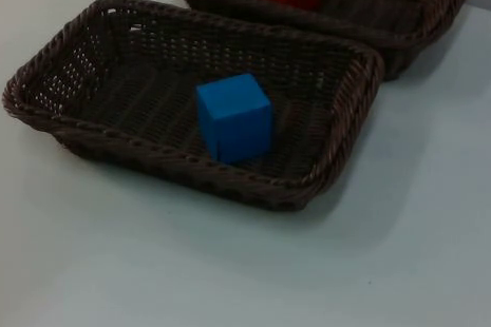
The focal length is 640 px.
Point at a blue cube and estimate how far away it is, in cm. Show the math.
Position in the image: (233, 117)
Endpoints: (226, 78), (246, 160)
Apparent size = sqrt((246 - 226)^2 + (160 - 78)^2) = 84 px
Physical size ≈ 7.0 cm
Distance from the camera = focal length * physical size / apparent size = 640 * 7.0 / 84 = 53.3 cm
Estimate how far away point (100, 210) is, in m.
0.538
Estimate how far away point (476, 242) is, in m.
0.495
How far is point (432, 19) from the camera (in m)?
0.588
